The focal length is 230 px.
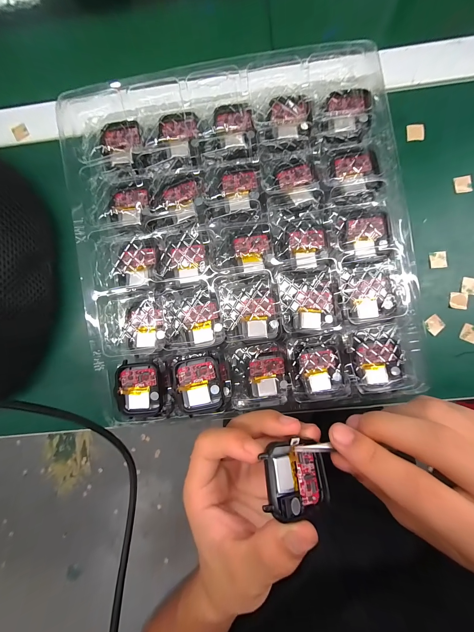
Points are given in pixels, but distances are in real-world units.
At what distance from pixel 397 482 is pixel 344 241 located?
0.168 m

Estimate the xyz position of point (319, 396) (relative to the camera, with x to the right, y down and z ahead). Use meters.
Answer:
(0.071, 0.069, 0.198)

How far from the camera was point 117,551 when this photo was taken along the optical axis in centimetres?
96.7

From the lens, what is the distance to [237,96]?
19.2 cm

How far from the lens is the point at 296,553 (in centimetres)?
11.4

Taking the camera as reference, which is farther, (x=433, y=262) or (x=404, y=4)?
(x=404, y=4)

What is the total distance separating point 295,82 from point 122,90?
0.464 feet

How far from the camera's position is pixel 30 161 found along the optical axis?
0.773 ft

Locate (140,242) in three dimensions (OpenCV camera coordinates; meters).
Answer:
(-0.083, -0.063, 0.197)

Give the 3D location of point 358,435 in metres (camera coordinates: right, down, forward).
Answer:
(0.070, 0.069, 0.133)

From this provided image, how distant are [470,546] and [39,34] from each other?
4.415 ft

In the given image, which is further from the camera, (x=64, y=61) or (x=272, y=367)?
(x=64, y=61)

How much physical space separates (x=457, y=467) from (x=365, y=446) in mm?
37

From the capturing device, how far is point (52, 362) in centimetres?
22.7

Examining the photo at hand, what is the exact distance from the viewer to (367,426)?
137mm

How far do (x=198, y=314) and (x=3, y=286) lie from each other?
16.3 cm

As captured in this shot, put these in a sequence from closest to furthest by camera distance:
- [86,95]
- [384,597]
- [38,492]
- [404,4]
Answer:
[86,95] < [384,597] < [404,4] < [38,492]

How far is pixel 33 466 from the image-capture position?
0.909m

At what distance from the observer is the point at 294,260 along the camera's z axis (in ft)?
0.647

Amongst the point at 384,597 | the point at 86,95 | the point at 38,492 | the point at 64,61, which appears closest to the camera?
the point at 86,95

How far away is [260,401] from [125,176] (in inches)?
8.96

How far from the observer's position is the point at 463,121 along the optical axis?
0.751 ft

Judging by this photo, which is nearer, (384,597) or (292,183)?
(292,183)
